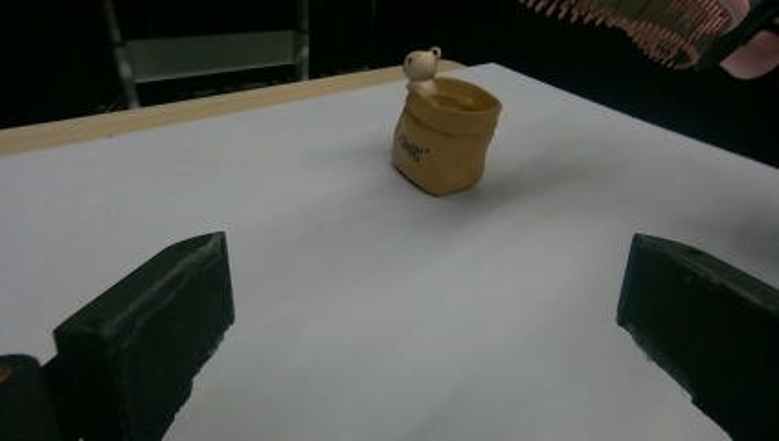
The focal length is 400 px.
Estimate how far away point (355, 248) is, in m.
0.277
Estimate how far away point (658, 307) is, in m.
0.077
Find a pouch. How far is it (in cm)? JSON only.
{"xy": [443, 133], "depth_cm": 30.6}
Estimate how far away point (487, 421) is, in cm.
19.3
